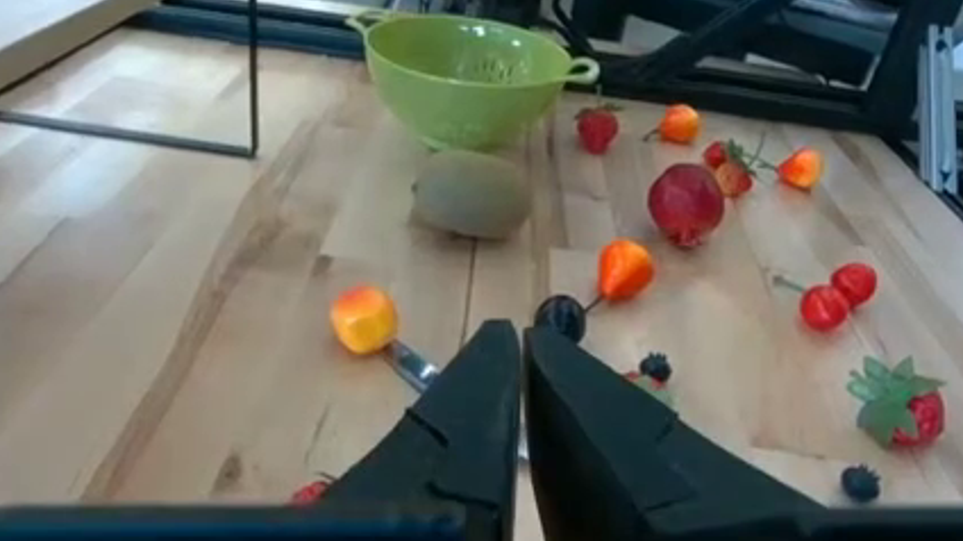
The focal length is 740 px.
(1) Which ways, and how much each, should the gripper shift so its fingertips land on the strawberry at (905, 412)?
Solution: Roughly 191 millimetres right, 135 millimetres down and 183 millimetres forward.
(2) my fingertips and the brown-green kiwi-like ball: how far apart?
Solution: I estimate 319 millimetres.
